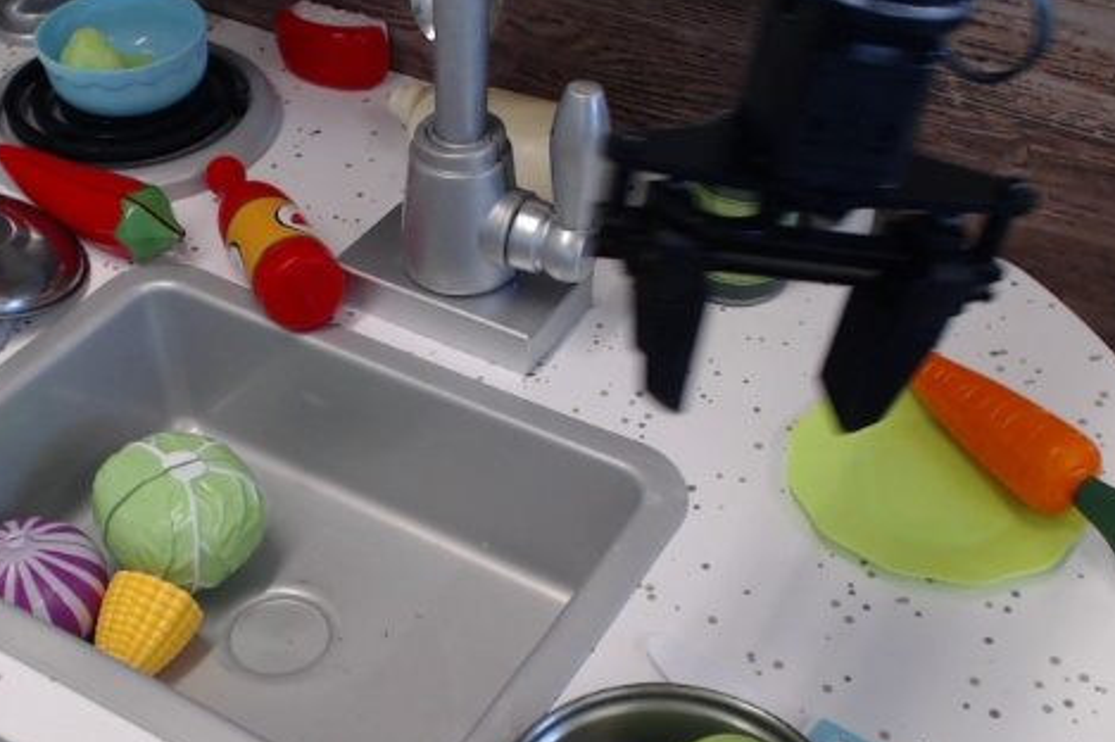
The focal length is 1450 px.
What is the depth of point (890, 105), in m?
0.314
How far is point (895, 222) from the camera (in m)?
0.357
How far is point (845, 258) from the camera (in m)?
0.344
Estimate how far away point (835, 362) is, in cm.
38.2
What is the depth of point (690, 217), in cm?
33.3
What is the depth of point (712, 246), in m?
0.332
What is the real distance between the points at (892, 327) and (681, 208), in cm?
5.9
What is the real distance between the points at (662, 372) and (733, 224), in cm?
3.9
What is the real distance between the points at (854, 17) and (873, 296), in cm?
7.9
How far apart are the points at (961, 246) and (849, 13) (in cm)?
7.3
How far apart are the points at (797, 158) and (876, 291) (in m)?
0.052
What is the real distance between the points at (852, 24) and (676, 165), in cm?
4.7
